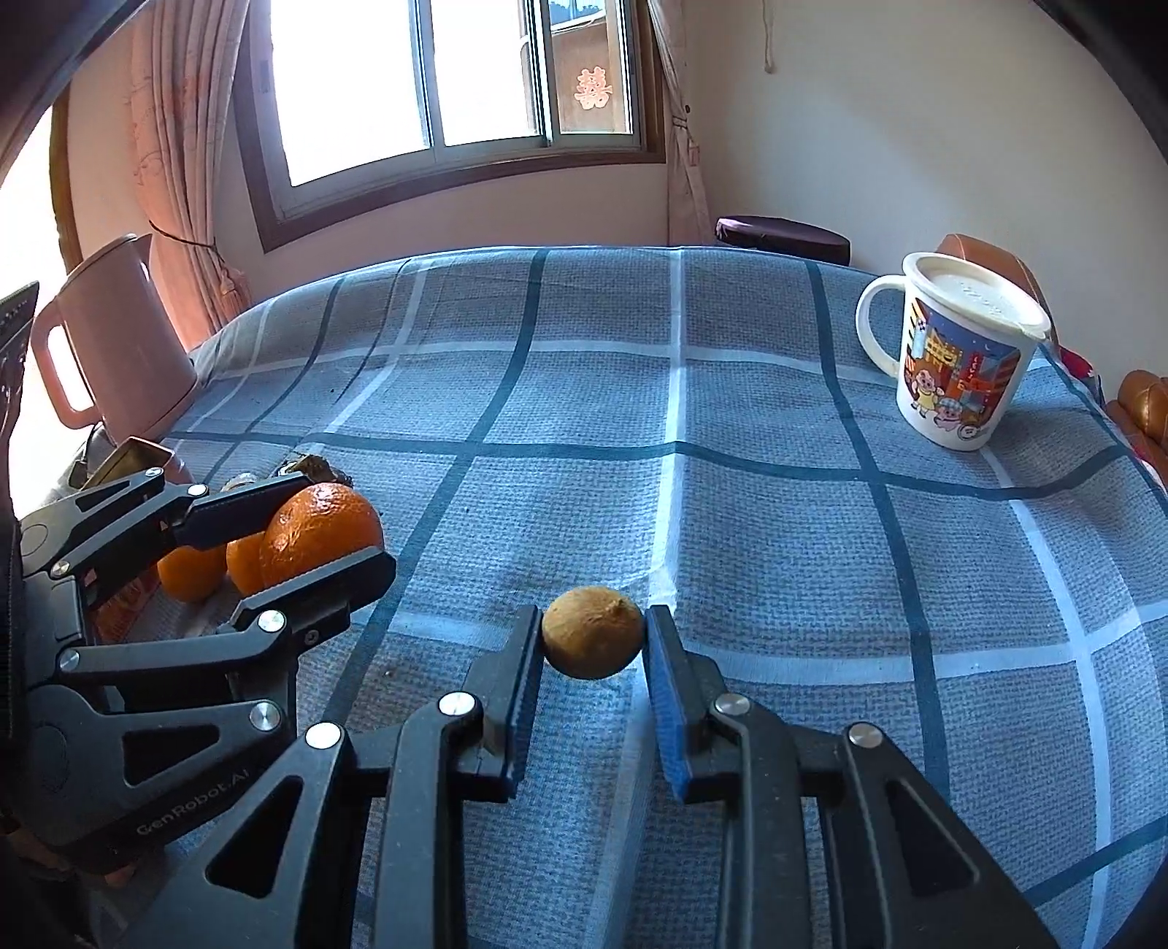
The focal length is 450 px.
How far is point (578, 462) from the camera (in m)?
0.21
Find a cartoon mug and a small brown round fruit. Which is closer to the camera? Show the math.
Cartoon mug: at (958, 400), depth ≈ 18.1 cm
Small brown round fruit: at (593, 631), depth ≈ 10.7 cm
Depths: 10.7 < 18.1
Closer: small brown round fruit
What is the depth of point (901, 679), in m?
0.12
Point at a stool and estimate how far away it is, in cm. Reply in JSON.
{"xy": [776, 235], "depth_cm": 144.9}
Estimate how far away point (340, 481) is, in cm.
19.2
